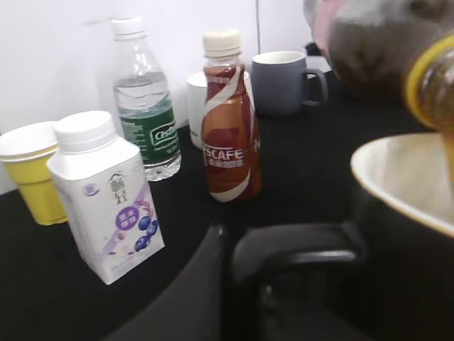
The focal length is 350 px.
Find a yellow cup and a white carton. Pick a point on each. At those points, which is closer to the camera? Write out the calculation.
Yellow cup: at (28, 171), depth ≈ 30.7 cm
White carton: at (107, 192), depth ≈ 24.1 cm
Depths: 24.1 < 30.7
Answer: white carton
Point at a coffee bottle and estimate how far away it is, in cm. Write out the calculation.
Pixel: (228, 121)
Edge pixels: (220, 32), (236, 200)
Span in pixels = √((236 - 220)² + (200 - 32)²) = 169 px
True span ≈ 15.2 cm
Depth = focal length · true span / span in pixels = 350 · 15.2 / 169 = 31.5 cm
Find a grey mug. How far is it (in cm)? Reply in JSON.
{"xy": [280, 81], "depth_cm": 50.6}
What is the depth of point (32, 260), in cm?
29.4
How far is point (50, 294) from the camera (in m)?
0.259
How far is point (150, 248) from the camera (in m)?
0.282
